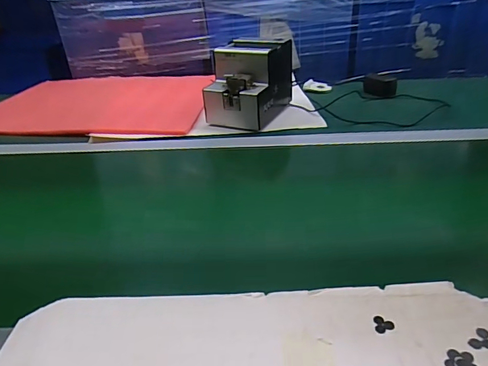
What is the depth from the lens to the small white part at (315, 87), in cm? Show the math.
Opposite edges: (304, 83), (330, 91)
Actual span across the line of sight ≈ 7.0 cm
Apparent span = √((330 − 304)² + (91 − 83)²) = 27 px
Focal length ≈ 390 px
Depth = focal length × actual span / apparent span = 390 × 7.0 / 27 = 101.1 cm
